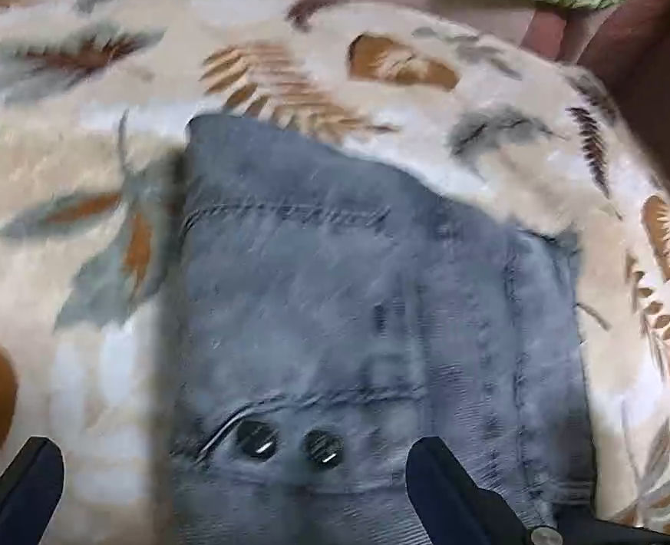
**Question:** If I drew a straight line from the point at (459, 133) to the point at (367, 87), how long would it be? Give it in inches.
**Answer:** 3.6

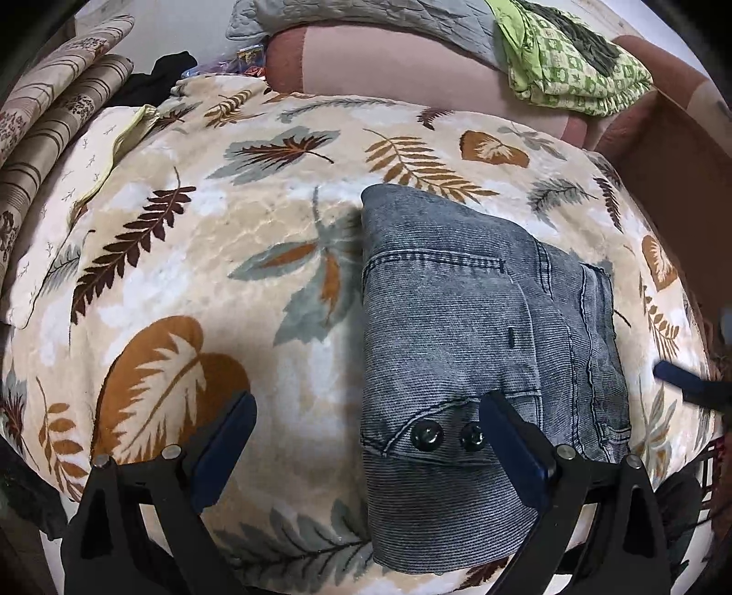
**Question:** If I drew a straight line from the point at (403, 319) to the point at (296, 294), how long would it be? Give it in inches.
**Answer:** 3.4

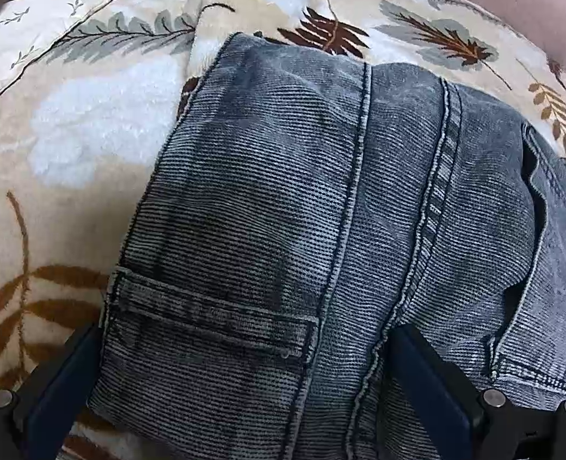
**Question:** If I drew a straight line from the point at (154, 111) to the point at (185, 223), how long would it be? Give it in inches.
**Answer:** 3.2

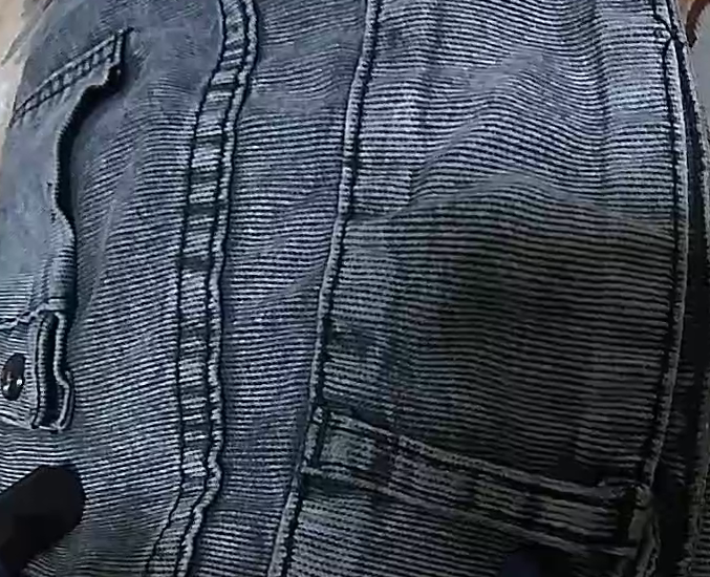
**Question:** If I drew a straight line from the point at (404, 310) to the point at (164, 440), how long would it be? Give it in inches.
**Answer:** 2.4

